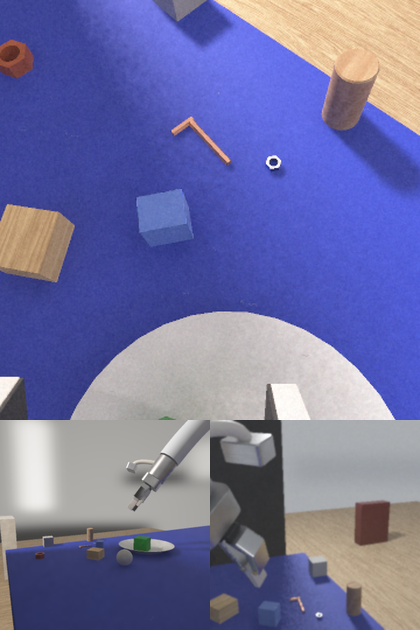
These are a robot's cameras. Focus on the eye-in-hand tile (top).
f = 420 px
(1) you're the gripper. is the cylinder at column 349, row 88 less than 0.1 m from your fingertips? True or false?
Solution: false
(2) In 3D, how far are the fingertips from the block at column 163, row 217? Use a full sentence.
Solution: Right now, the block at column 163, row 217 is 0.15 m from the gripper tips.
